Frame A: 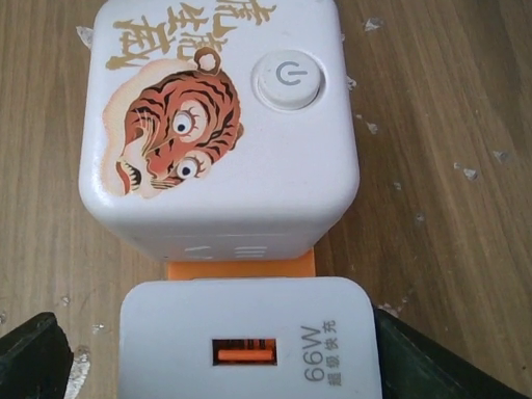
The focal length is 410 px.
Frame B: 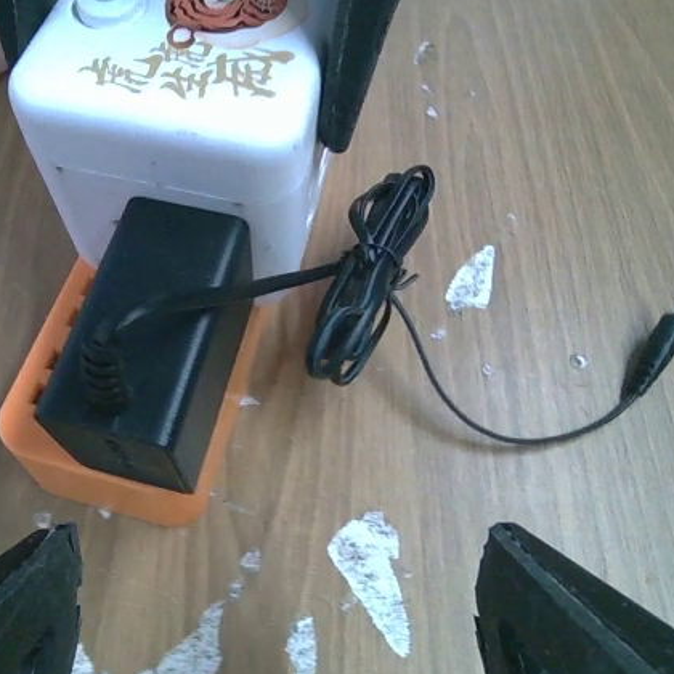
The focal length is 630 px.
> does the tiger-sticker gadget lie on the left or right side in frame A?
left
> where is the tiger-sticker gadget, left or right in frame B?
left
